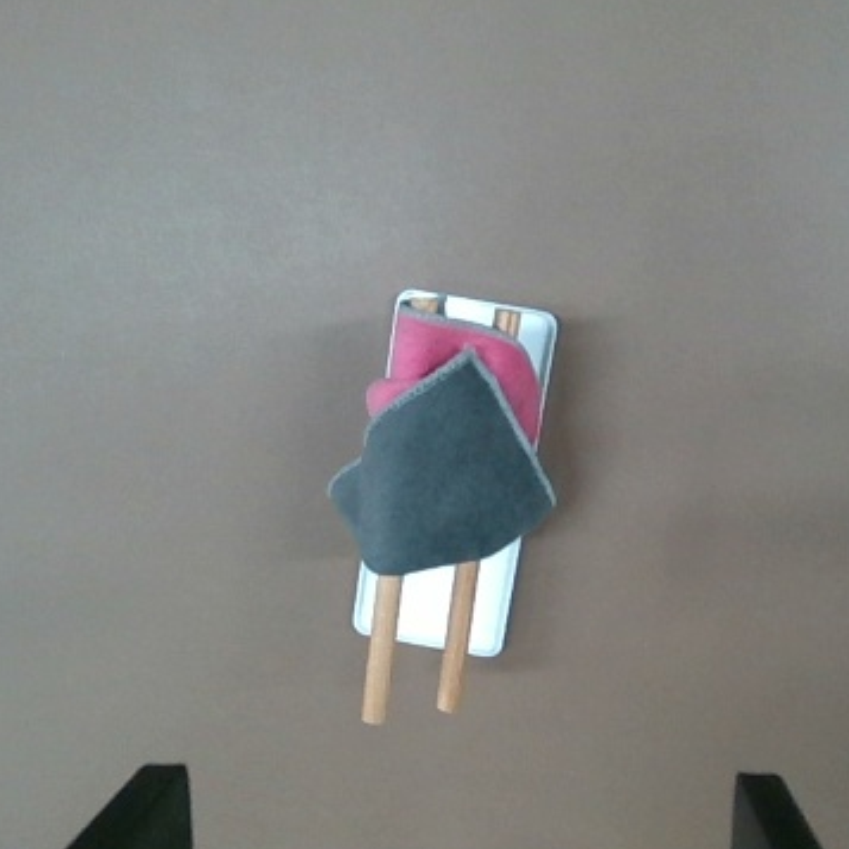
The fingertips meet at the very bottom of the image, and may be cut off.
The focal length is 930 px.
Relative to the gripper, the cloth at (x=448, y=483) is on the left.
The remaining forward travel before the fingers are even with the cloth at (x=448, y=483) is 33.5 cm.
